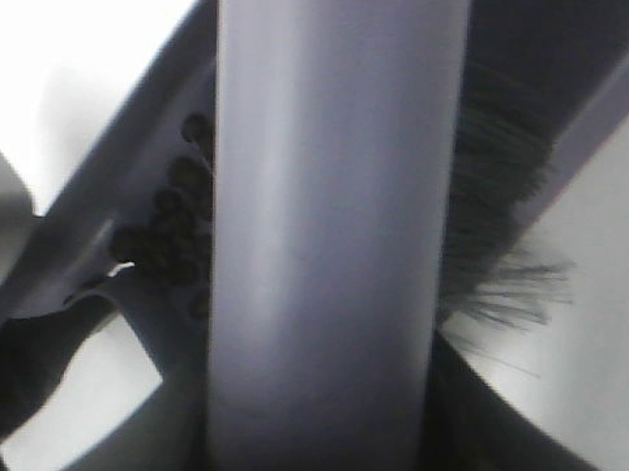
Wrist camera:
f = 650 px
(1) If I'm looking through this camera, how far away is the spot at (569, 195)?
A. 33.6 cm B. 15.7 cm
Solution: B
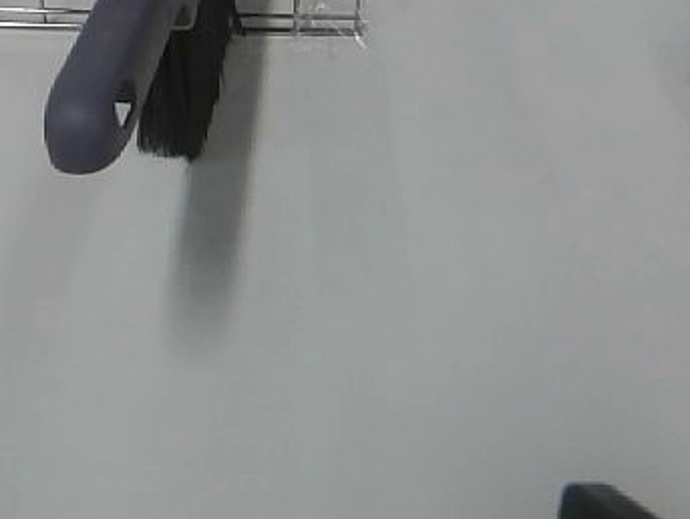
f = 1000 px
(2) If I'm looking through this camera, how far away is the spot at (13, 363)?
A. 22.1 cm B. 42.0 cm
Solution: B
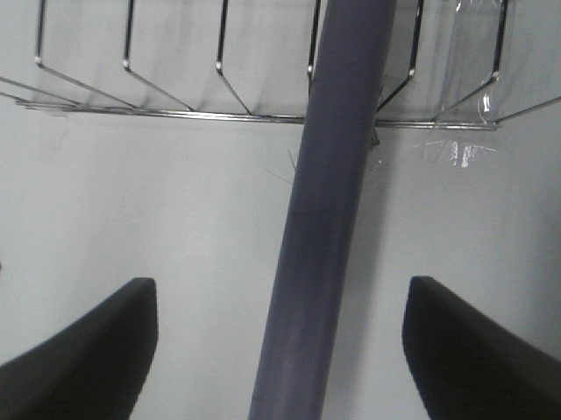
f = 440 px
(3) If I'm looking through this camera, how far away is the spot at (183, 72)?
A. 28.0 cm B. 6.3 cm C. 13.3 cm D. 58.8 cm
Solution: A
